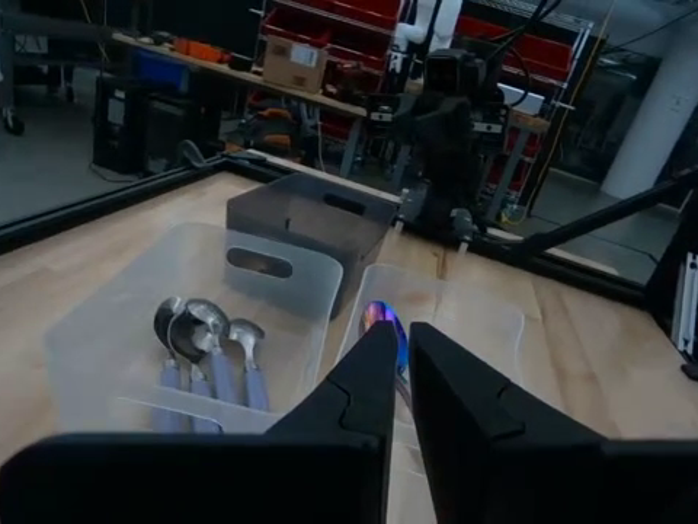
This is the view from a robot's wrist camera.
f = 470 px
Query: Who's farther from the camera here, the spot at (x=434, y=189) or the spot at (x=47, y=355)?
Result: spot at (x=434, y=189)
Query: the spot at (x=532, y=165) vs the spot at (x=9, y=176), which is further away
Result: spot at (x=532, y=165)
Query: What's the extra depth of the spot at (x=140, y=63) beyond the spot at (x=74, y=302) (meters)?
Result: 2.88
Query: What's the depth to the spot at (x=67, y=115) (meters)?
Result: 3.90
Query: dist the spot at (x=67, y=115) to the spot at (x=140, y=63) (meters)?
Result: 1.09
